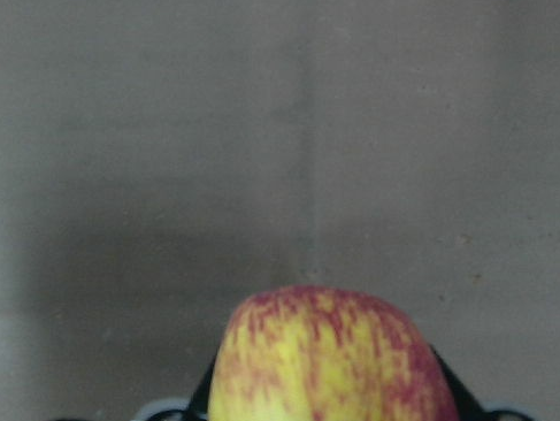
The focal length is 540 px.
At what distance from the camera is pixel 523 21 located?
15.6 centimetres

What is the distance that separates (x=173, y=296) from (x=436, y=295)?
0.279 feet

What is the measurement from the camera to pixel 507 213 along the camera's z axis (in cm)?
16.9

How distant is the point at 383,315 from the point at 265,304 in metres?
0.028

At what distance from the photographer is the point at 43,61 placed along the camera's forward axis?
6.26 inches

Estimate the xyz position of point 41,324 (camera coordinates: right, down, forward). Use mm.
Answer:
(-78, 37, 177)

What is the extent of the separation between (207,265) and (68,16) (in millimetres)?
85

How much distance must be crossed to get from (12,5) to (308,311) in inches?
4.85

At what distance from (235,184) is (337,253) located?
0.128 ft

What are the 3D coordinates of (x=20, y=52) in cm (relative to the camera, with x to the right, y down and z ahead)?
(-7.7, -4.7, 15.8)

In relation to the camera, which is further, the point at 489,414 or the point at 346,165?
the point at 346,165

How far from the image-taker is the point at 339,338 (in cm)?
11.6

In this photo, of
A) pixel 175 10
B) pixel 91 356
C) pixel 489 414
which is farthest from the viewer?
pixel 91 356

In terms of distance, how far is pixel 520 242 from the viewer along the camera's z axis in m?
0.171

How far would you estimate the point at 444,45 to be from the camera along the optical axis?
15.8 cm

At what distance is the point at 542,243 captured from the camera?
0.562 ft

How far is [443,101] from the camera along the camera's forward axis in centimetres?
16.1

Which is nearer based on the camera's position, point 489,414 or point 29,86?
point 489,414

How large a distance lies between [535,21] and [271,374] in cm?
12.6

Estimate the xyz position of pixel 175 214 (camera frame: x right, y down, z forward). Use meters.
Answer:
(-0.033, 0.001, 0.168)

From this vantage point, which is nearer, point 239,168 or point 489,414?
point 489,414

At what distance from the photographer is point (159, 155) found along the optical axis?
165 millimetres

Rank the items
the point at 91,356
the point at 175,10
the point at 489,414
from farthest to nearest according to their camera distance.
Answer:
the point at 91,356, the point at 175,10, the point at 489,414
